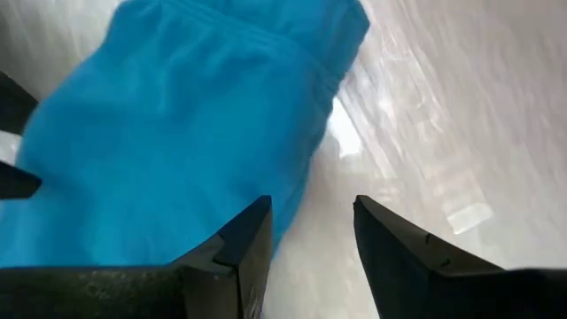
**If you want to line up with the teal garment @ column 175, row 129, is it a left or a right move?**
left

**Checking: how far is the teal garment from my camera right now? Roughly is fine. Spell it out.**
fifteen centimetres

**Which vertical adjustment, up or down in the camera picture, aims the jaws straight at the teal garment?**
up

